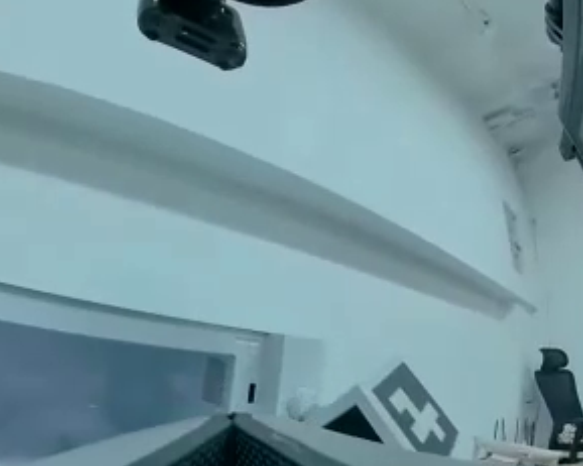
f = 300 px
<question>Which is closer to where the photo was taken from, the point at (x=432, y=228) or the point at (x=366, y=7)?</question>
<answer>The point at (x=432, y=228).</answer>
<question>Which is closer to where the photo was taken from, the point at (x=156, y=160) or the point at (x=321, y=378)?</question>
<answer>The point at (x=321, y=378).</answer>
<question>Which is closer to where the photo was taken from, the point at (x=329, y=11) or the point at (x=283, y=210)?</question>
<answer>The point at (x=283, y=210).</answer>
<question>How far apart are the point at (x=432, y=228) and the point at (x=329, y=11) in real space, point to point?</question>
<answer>42 in.</answer>
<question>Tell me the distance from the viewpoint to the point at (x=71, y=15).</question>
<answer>22 in.</answer>
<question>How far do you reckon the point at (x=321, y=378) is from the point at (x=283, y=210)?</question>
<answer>27 in.</answer>
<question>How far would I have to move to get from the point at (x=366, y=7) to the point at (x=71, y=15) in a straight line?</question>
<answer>62 in.</answer>
